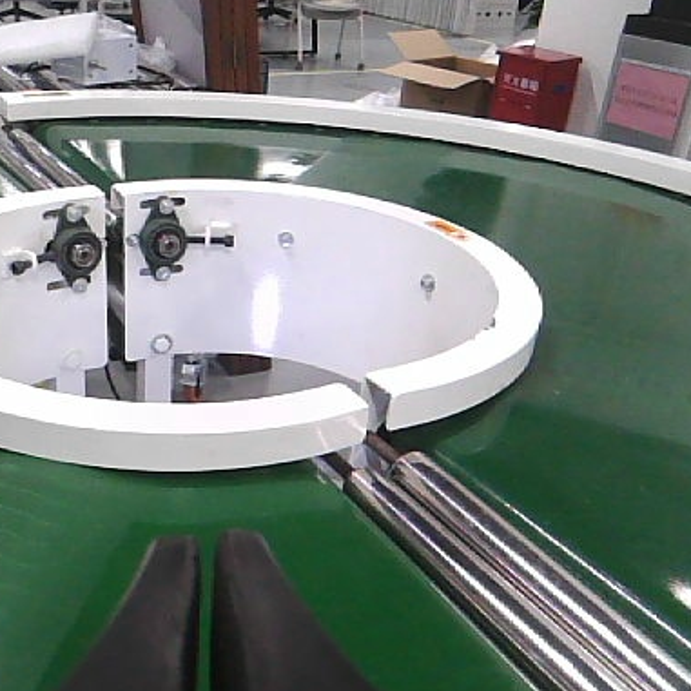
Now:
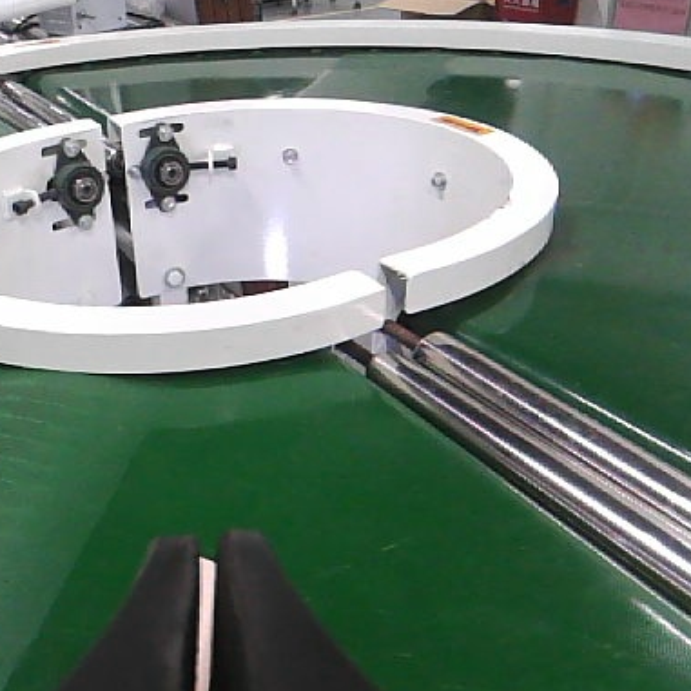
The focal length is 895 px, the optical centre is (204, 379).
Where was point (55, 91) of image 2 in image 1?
[60, 143]
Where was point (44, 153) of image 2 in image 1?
[46, 216]
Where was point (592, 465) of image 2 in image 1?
[555, 611]
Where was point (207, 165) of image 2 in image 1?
[204, 240]
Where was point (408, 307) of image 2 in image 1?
[390, 424]
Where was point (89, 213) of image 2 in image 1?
[85, 277]
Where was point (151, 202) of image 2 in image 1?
[146, 270]
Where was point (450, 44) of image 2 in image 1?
[447, 137]
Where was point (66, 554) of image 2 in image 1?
[35, 663]
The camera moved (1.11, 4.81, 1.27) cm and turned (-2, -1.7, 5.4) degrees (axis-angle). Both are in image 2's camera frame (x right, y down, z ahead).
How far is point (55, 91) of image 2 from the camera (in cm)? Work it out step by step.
In image 1: (60, 143)
Lens distortion: small
Without the rotation = (60, 143) rotated by (2, 1.7, -5.4) degrees = (63, 124)
Shift in y = 124 - 91 = 33 px
Pixels from centre = 124 - 379 = -255 px
Depth = (focal length · move down - pixels from centre · move ahead) / shift = (895 · 4.81 - (-255) · 1.27) / 33 = (4304.95 - (-323.85)) / 33 = 4628.8 / 33 = 140.3 cm
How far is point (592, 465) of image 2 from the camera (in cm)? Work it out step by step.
In image 1: (555, 611)
Lens distortion: small
Without the rotation = (555, 611) rotated by (2, 1.7, -5.4) degrees = (602, 545)
Shift in y = 545 - 465 = 80 px
Pixels from centre = 545 - 379 = 166 px
Depth = (focal length · move down - pixels from centre · move ahead) / shift = (895 · 4.81 - 166 · 1.27) / 80 = (4304.95 - 210.82) / 80 = 4094.13 / 80 = 51.2 cm
